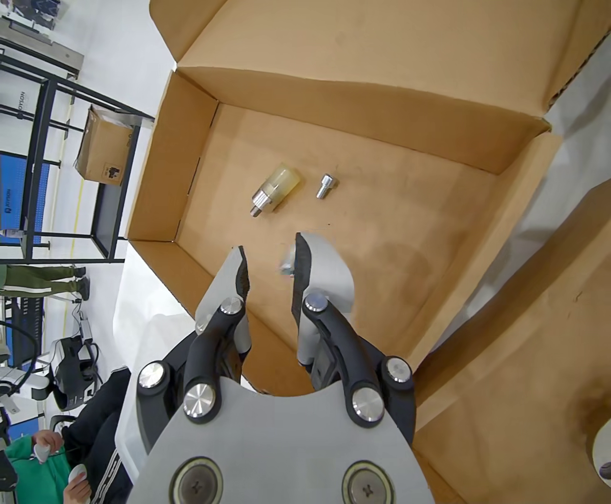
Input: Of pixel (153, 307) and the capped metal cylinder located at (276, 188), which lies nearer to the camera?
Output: the capped metal cylinder located at (276, 188)
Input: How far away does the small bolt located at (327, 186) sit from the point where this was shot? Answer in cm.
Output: 20.4 cm
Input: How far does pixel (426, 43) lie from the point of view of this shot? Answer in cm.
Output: 12.9 cm
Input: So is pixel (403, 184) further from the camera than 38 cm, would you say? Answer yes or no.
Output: no
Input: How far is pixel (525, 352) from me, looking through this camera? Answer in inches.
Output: 5.1 in
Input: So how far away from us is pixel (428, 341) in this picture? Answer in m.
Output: 0.108 m
